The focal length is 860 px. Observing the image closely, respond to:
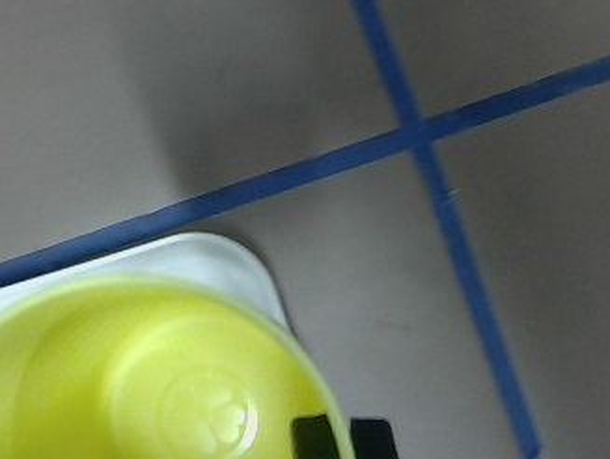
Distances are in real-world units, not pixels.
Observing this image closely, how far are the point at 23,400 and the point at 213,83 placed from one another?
20.6cm

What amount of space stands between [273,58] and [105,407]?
0.195 metres

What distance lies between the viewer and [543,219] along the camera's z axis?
37.7 cm

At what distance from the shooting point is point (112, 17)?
0.358 m

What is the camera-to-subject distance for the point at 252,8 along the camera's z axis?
36.1 centimetres

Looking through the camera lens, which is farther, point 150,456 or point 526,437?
point 526,437

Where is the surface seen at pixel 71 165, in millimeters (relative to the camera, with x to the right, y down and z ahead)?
(-99, -27, 364)

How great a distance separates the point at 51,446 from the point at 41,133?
198mm

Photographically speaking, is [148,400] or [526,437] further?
[526,437]

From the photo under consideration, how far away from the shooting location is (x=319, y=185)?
371mm

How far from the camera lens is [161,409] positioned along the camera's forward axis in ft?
0.703

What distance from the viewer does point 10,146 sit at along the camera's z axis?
36.2 centimetres

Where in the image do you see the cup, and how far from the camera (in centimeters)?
[101, 430], 21.1 centimeters

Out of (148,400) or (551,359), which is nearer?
(148,400)

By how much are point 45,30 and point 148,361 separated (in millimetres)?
200

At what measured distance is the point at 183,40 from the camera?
361 mm

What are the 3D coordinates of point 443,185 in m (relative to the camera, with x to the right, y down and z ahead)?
(0.059, -0.019, 0.373)

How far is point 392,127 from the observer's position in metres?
0.369
